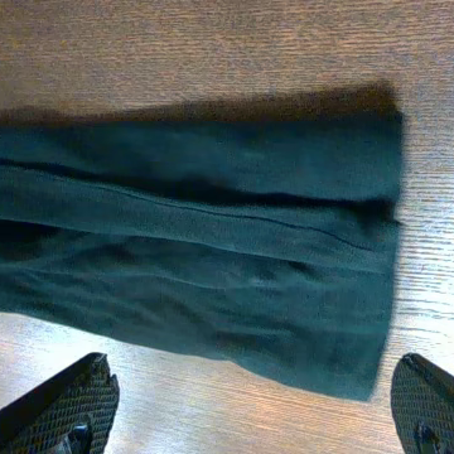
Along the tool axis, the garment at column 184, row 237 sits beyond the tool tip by ninety-nine millimetres.
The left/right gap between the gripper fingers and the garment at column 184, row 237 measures thirty-two millimetres left.
